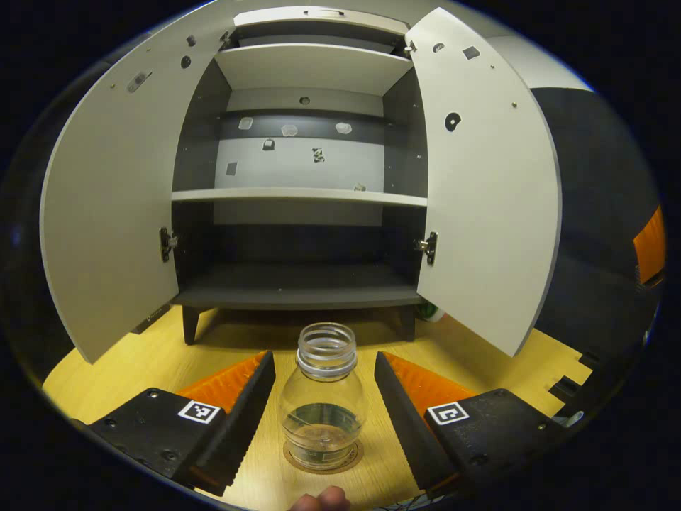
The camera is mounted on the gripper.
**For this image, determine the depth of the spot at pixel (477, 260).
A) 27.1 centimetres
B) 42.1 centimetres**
A

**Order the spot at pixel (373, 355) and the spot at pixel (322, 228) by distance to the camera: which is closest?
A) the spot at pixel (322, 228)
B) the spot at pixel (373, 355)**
B

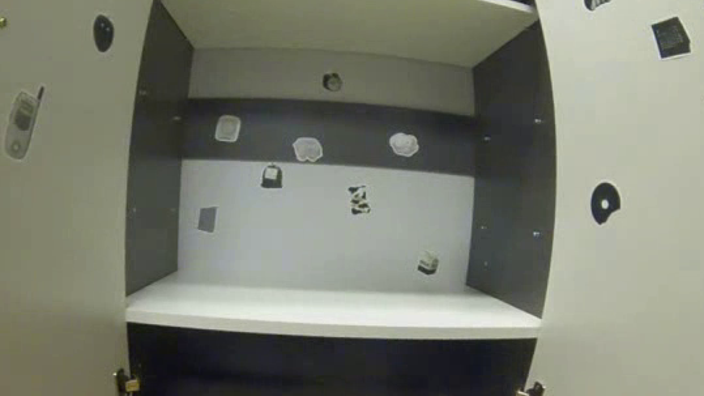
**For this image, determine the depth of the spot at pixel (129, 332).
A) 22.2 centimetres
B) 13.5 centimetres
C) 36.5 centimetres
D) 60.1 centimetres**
C

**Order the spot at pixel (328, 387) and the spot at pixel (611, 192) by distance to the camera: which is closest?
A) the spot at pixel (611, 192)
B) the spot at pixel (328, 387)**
A

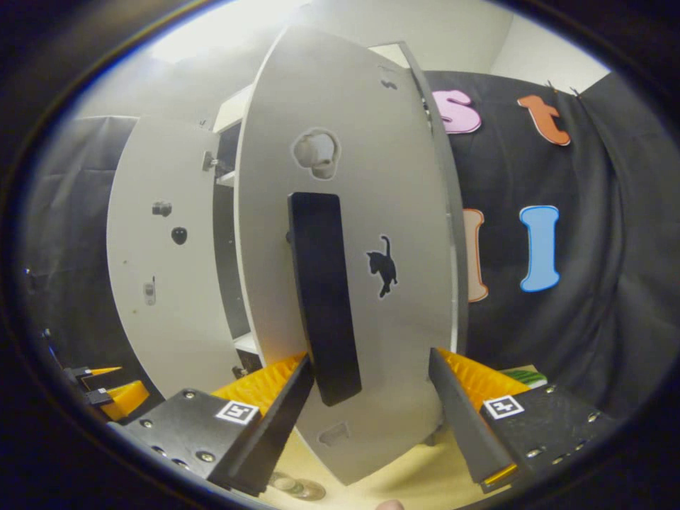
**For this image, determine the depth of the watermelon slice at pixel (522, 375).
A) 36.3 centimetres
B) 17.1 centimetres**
A

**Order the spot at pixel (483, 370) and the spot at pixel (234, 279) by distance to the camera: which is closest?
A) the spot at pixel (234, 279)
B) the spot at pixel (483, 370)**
B

